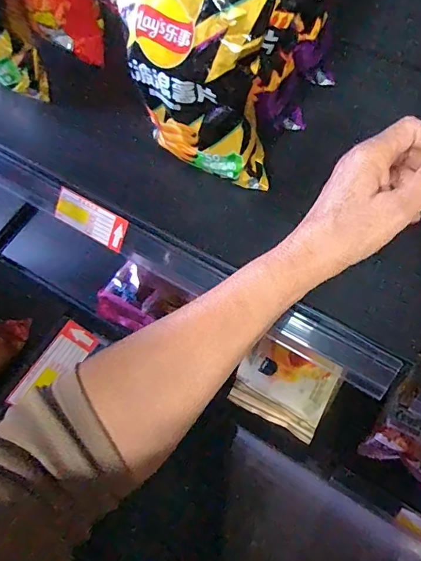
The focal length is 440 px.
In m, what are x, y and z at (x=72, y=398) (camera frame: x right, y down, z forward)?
(-0.087, 0.075, 0.289)

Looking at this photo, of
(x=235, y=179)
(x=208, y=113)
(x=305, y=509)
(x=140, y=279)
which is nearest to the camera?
(x=208, y=113)

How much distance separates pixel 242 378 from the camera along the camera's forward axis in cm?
66.3

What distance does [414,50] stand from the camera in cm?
46.3

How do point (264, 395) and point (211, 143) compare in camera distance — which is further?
point (264, 395)

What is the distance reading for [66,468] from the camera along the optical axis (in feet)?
0.906

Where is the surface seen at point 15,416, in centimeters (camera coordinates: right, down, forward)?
(-12.1, 8.5, 28.9)

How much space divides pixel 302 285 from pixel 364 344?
37.9cm

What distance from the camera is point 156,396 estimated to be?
11.56 inches

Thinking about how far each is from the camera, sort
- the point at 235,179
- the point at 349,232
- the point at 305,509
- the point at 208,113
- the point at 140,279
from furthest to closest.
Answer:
the point at 140,279 → the point at 305,509 → the point at 235,179 → the point at 208,113 → the point at 349,232

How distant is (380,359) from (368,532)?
23.2 cm

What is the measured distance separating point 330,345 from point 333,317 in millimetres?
41

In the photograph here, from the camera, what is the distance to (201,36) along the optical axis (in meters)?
0.342

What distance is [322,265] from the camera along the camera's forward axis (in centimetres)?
29.7

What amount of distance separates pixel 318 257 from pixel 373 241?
0.037 m

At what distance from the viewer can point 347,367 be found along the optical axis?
25.23 inches

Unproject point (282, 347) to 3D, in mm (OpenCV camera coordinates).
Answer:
(110, 100, 660)

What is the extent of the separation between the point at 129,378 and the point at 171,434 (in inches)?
2.00

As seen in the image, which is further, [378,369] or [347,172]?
[378,369]

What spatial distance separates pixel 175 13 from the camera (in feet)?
1.133

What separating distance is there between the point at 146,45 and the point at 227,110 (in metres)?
0.087

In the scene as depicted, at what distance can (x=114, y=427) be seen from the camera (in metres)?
0.287
